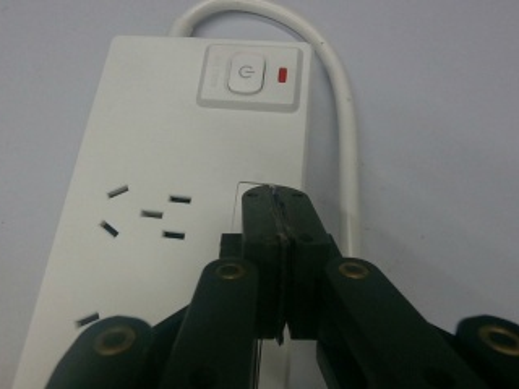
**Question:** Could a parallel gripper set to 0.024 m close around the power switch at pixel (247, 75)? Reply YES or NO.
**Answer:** YES.

